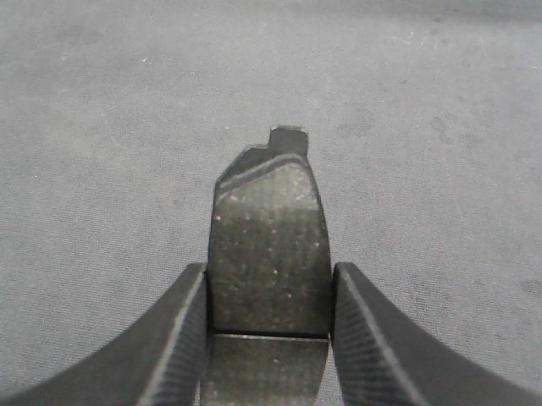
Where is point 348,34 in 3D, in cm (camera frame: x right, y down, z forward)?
(10.9, -22.0, 59.0)

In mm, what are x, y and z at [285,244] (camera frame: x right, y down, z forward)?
(4, 15, 117)

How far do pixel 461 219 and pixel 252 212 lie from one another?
0.368 meters

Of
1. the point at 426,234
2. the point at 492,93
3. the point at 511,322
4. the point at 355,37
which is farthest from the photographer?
the point at 355,37

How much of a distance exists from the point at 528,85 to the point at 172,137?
1.467 ft

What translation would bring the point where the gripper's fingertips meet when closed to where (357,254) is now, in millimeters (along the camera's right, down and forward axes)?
(85, 32, 289)

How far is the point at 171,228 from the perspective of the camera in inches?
16.81

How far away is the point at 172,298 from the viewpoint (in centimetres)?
10.1

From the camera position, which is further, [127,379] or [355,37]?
[355,37]

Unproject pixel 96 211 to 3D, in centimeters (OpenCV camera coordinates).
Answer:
(-18.1, 2.1, 43.8)

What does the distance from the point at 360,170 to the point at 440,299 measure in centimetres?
15.5

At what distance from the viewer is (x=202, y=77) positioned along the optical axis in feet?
1.786

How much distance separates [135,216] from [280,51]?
0.982 ft

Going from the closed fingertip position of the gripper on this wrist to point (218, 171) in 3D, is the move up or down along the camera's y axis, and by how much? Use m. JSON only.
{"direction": "up", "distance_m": 0.052}

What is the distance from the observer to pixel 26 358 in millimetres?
363

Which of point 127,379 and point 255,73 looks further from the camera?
point 255,73

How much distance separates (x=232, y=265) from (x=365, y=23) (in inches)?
22.43

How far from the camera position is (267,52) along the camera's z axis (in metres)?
0.570

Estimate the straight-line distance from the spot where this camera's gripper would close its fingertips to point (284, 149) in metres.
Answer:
0.044

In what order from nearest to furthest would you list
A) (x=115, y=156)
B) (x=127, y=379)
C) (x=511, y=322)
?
(x=127, y=379), (x=511, y=322), (x=115, y=156)

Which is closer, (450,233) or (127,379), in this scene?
(127,379)

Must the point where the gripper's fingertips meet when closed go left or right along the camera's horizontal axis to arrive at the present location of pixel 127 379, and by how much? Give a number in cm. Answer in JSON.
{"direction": "left", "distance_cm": 2.3}

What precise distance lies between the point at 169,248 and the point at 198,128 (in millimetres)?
155

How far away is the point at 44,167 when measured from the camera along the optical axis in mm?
469

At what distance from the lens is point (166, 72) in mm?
549

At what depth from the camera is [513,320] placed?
37.2 cm

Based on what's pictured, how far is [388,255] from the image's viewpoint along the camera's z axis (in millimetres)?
409
